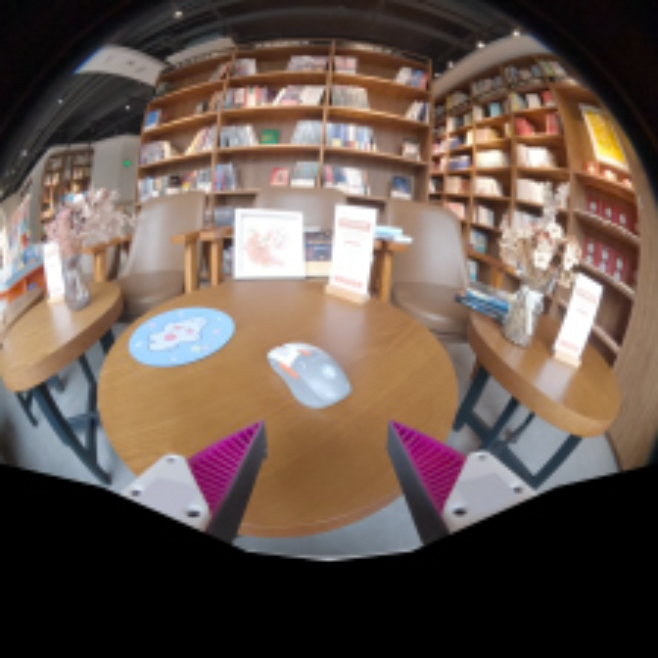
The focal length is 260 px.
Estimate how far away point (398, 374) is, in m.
0.362
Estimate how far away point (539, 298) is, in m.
0.421
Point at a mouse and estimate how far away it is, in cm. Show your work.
Pixel: (312, 374)
Edges: (290, 386), (331, 357)
Span in pixels = sqrt((331 - 290)^2 + (386 - 357)^2) = 50 px
Actual span: about 6.1 cm
Distance = focal length * actual span / span in pixels = 260 * 6.1 / 50 = 31.7 cm
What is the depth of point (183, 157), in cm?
149.9
